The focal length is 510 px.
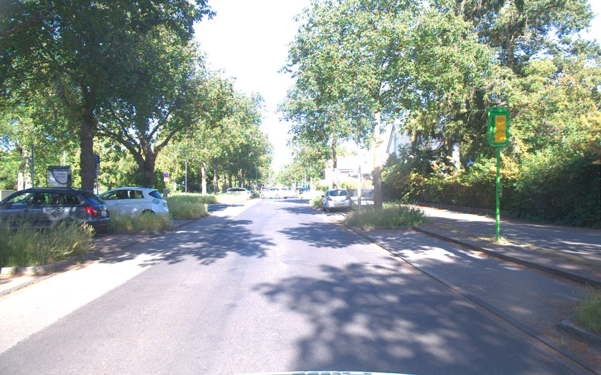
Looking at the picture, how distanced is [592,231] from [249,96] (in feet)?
160

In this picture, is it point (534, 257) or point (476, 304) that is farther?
point (534, 257)

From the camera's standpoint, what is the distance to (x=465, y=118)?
29507 mm

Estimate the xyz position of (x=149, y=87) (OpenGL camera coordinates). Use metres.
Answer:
(-5.74, 3.43, -18.64)

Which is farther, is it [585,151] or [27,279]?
[585,151]

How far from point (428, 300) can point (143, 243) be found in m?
10.1

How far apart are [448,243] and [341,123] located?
76.4ft

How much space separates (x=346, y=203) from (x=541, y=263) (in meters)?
23.4

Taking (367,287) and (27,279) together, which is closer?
(367,287)

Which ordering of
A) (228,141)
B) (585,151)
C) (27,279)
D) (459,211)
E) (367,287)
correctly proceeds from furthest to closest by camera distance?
(228,141)
(459,211)
(585,151)
(27,279)
(367,287)

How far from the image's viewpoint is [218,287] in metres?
7.80

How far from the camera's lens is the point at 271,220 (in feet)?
76.3

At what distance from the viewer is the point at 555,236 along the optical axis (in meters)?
13.3

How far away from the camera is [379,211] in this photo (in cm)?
2036

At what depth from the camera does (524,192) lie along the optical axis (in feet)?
66.3

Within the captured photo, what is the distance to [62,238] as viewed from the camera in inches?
439

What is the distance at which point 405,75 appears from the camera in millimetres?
21610

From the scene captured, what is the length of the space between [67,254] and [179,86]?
44.9 ft

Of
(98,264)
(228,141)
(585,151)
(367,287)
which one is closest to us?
(367,287)

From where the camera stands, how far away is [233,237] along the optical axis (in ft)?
52.0

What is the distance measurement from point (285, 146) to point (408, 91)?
50.4 metres

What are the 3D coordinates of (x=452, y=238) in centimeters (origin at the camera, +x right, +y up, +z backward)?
(420, -147, -1446)

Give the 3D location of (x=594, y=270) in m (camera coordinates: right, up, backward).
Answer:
(4.80, -1.36, -8.37)
